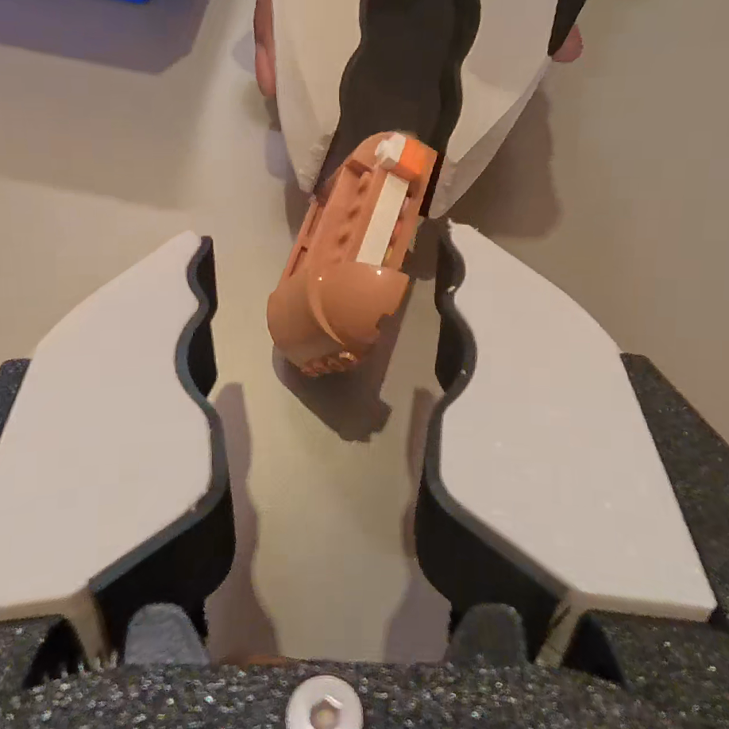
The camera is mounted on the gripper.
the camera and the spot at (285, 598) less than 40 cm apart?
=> Yes
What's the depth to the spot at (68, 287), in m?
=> Around 0.195 m
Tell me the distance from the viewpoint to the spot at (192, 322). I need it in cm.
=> Around 9.8 cm
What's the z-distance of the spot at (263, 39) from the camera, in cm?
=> Around 18.9 cm
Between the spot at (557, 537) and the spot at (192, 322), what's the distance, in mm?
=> Around 59 mm
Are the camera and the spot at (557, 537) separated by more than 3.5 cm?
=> Yes
